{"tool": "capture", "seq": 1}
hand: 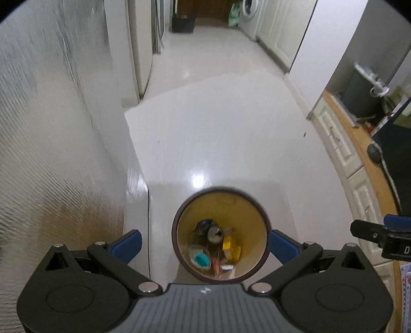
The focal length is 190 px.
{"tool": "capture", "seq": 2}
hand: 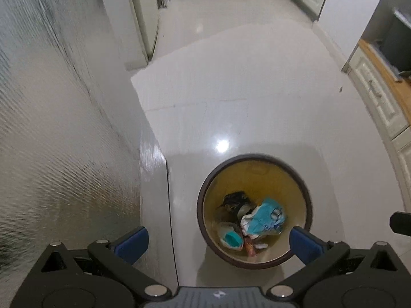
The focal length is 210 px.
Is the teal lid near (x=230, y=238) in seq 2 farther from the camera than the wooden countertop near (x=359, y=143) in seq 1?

No.

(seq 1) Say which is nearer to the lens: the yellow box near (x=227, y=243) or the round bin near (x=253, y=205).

The round bin.

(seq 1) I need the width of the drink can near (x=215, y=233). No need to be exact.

5 cm.

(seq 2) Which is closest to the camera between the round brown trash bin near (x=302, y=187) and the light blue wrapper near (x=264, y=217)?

The round brown trash bin.

